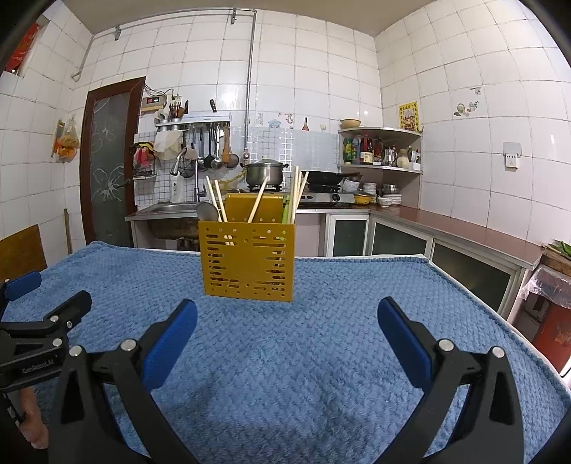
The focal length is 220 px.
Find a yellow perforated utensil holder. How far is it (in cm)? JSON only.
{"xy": [246, 260], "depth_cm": 33.5}
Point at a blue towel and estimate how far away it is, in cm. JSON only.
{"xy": [302, 381], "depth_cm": 19.3}
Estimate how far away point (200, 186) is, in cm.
154.4
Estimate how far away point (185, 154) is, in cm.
130.8
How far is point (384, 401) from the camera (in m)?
0.156
